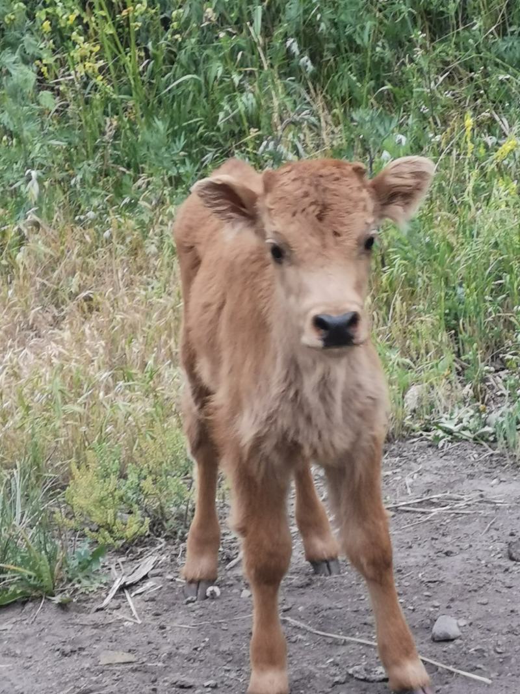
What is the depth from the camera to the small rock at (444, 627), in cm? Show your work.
Edge pixels: (431, 633), (461, 633)
Actual span across the view ≈ 11.5 cm
Apparent span = 461 - 431 = 30 px
Focal length ≈ 1050 px
Distance = focal length × actual span / apparent span = 1050 × 11.5 / 30 = 402.5 cm
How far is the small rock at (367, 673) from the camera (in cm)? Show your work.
Edge pixels: (347, 672), (386, 675)
Actual span across the view ≈ 14.3 cm
Apparent span = √((386 - 347)² + (675 - 672)²) = 39 px
Distance = focal length × actual span / apparent span = 1050 × 14.3 / 39 = 385.0 cm
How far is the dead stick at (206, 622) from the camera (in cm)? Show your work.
Edge pixels: (171, 627), (252, 616)
Actual span across the view ≈ 34.2 cm
Apparent span = √((252 - 171)² + (627 - 616)²) = 82 px
Distance = focal length × actual span / apparent span = 1050 × 34.2 / 82 = 437.9 cm
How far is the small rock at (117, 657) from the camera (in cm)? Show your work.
Edge pixels: (98, 659), (137, 658)
Actual span across the view ≈ 15.0 cm
Apparent span = √((137 - 98)² + (659 - 658)²) = 39 px
Distance = focal length × actual span / apparent span = 1050 × 15.0 / 39 = 403.8 cm
